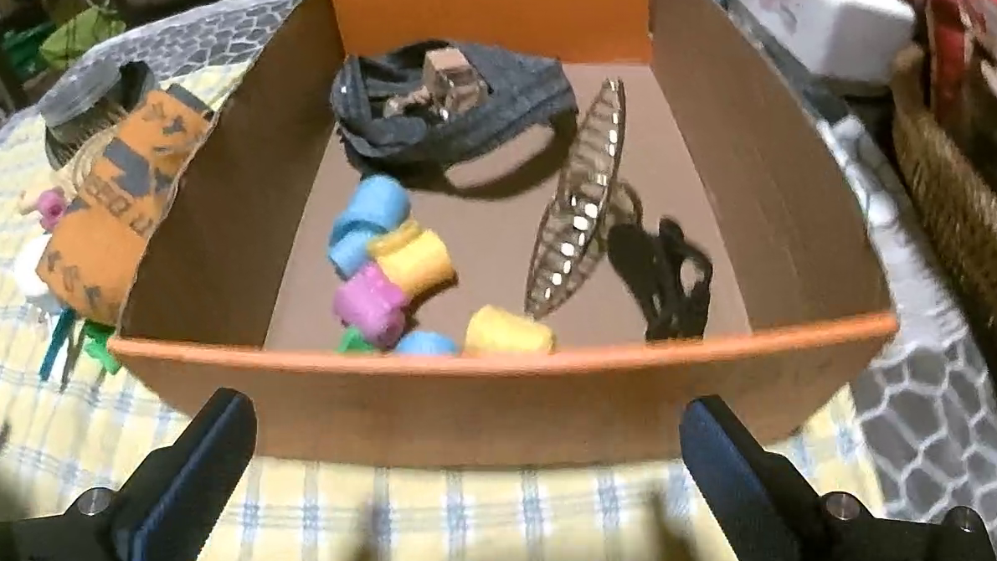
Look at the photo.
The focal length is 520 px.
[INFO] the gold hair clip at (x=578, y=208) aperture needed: 2.8cm
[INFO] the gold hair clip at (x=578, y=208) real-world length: 11.6cm
